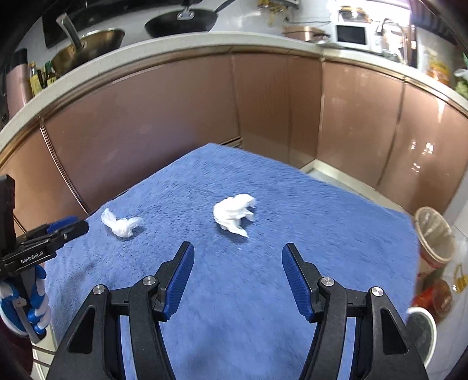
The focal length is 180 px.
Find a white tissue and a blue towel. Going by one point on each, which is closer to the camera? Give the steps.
White tissue: at (228, 212), depth ≈ 25.8 cm
Blue towel: at (237, 325), depth ≈ 16.9 cm
Compare the depths: 16.9 < 25.8
Closer: blue towel
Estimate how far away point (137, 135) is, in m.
0.402
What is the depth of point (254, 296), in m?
0.194
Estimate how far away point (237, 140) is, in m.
0.628
